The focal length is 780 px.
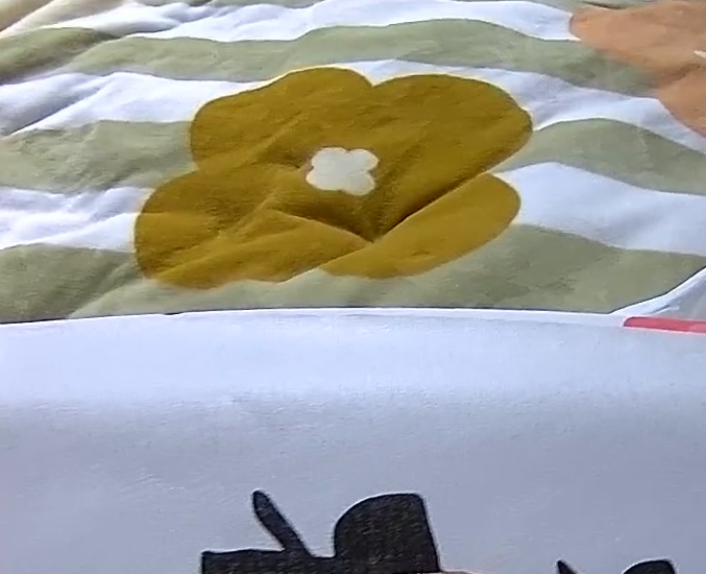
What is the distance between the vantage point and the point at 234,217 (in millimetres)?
540

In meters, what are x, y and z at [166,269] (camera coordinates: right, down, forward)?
(-0.123, -0.015, 0.507)

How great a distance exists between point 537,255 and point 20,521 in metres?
0.368

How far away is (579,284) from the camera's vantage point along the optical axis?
47.1 centimetres

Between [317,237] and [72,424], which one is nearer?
[72,424]

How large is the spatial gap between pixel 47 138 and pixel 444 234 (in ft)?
1.111

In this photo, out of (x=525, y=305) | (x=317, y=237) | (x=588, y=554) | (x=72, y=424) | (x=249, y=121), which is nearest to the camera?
(x=588, y=554)

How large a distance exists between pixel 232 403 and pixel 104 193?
1.310 ft

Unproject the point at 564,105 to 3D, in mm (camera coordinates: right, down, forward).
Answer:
(167, -155, 615)

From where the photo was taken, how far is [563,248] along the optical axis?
486mm

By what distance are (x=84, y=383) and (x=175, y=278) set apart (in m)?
0.295

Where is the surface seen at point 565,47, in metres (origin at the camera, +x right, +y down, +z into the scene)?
(0.186, -0.228, 0.678)

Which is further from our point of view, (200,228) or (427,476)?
(200,228)

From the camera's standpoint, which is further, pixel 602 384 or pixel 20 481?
pixel 602 384

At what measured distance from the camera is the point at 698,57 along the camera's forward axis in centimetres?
69.8

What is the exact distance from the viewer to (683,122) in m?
0.620

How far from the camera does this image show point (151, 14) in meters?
0.722

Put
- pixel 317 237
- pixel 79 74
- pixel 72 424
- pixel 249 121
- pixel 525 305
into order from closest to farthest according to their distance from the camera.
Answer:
pixel 72 424
pixel 525 305
pixel 317 237
pixel 249 121
pixel 79 74

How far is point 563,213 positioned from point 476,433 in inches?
13.29

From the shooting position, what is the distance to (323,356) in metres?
0.219

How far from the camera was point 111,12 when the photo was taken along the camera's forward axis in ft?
2.380

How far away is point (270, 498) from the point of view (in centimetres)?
18.8

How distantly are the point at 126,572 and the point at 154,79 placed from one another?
0.547 metres
